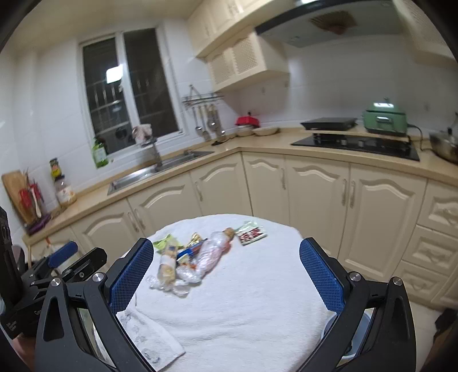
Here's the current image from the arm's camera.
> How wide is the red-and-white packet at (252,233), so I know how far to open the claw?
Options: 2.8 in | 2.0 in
2.8 in
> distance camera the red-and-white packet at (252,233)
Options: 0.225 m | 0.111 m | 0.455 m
0.455 m
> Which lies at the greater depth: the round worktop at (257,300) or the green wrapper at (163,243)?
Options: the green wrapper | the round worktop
the green wrapper
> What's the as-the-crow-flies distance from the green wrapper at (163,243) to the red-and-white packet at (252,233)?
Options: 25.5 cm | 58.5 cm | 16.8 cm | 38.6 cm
25.5 cm
